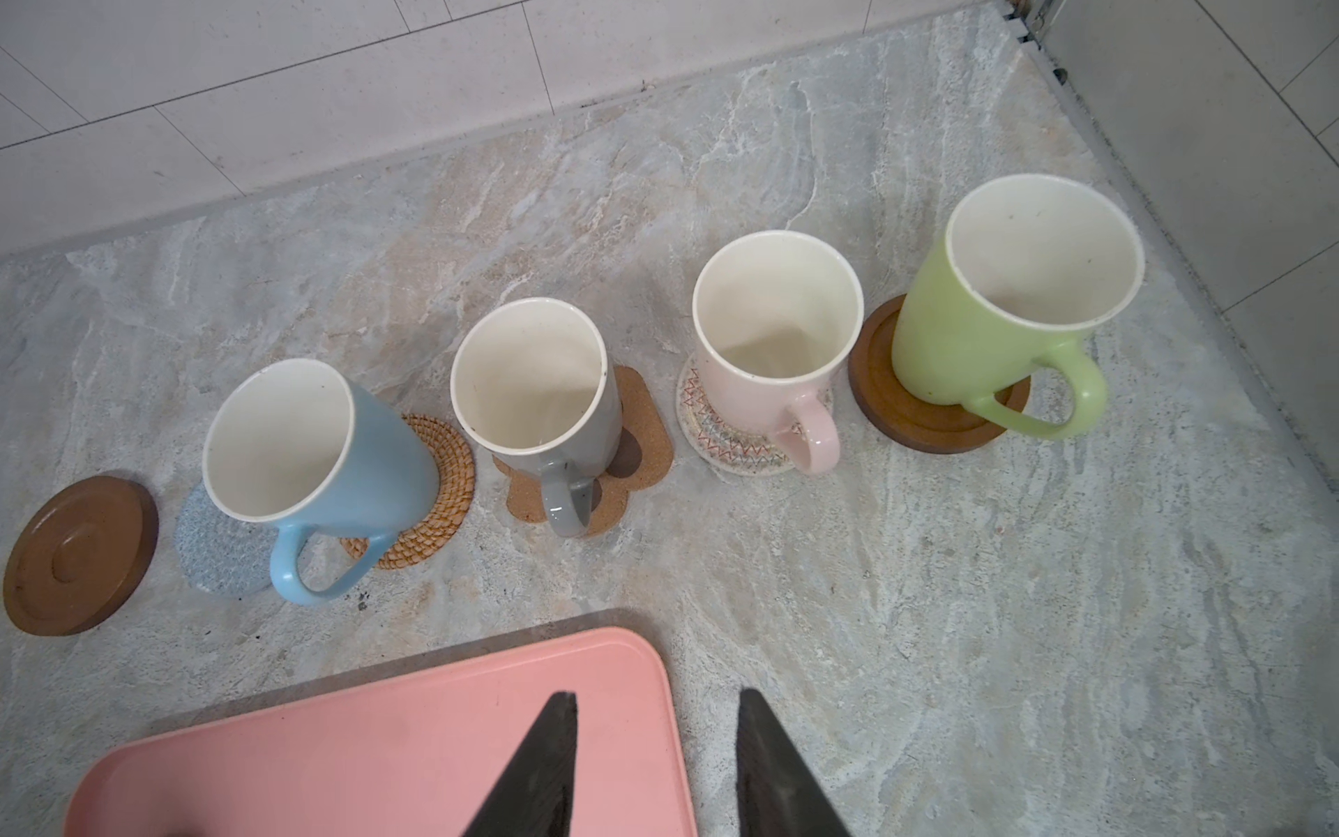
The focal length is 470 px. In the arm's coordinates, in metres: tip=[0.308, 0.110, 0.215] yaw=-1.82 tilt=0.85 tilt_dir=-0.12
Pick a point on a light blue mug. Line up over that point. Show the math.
Light blue mug: at (311, 441)
Where the gripper would land: (700, 667)
Gap right in the image ≈ -0.228 m
Gap up in the image ≈ 0.116 m
Image right, in the arm's axes = (cos(yaw), sin(yaw)) = (cos(-1.82), sin(-1.82)) = (-0.247, -0.969)
Image up, in the arm's axes = (-sin(yaw), cos(yaw)) = (0.969, -0.247)
Move = gap right * image right + gap up * image up = -0.228 * (-0.247, -0.969) + 0.116 * (0.969, -0.247) = (0.169, 0.192) m
Target = tip + move = (0.308, 0.110) + (0.169, 0.192) = (0.477, 0.302) m
Distance to move = sqrt(0.169^2 + 0.192^2) = 0.256 m
Lined up before moving (within 0.02 m)? 0.256 >= 0.02, so no
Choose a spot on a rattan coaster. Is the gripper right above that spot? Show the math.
Rattan coaster: at (448, 494)
Where the gripper would land: (700, 667)
Gap right in the image ≈ -0.175 m
Gap up in the image ≈ 0.102 m
Image right, in the arm's axes = (cos(yaw), sin(yaw)) = (cos(-1.82), sin(-1.82)) = (-0.247, -0.969)
Image up, in the arm's axes = (-sin(yaw), cos(yaw)) = (0.969, -0.247)
Move = gap right * image right + gap up * image up = -0.175 * (-0.247, -0.969) + 0.102 * (0.969, -0.247) = (0.142, 0.144) m
Target = tip + move = (0.308, 0.110) + (0.142, 0.144) = (0.450, 0.254) m
Distance to move = sqrt(0.142^2 + 0.144^2) = 0.202 m
Lined up (within 0.02 m)? 0.202 >= 0.02, so no
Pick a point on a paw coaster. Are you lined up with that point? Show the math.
Paw coaster: at (638, 449)
Where the gripper would land: (700, 667)
Gap right in the image ≈ -0.039 m
Gap up in the image ≈ 0.128 m
Image right, in the arm's axes = (cos(yaw), sin(yaw)) = (cos(-1.82), sin(-1.82)) = (-0.247, -0.969)
Image up, in the arm's axes = (-sin(yaw), cos(yaw)) = (0.969, -0.247)
Move = gap right * image right + gap up * image up = -0.039 * (-0.247, -0.969) + 0.128 * (0.969, -0.247) = (0.134, 0.006) m
Target = tip + move = (0.308, 0.110) + (0.134, 0.006) = (0.442, 0.116) m
Distance to move = sqrt(0.134^2 + 0.006^2) = 0.134 m
Lined up (within 0.02 m)? 0.134 >= 0.02, so no
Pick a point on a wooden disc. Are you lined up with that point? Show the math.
Wooden disc: at (906, 421)
Where the gripper would land: (700, 667)
Gap right in the image ≈ 0.138 m
Gap up in the image ≈ 0.138 m
Image right, in the arm's axes = (cos(yaw), sin(yaw)) = (cos(-1.82), sin(-1.82)) = (-0.247, -0.969)
Image up, in the arm's axes = (-sin(yaw), cos(yaw)) = (0.969, -0.247)
Move = gap right * image right + gap up * image up = 0.138 * (-0.247, -0.969) + 0.138 * (0.969, -0.247) = (0.100, -0.168) m
Target = tip + move = (0.308, 0.110) + (0.100, -0.168) = (0.408, -0.058) m
Distance to move = sqrt(0.100^2 + (-0.168)^2) = 0.196 m
Lined up (within 0.02 m)? 0.196 >= 0.02, so no
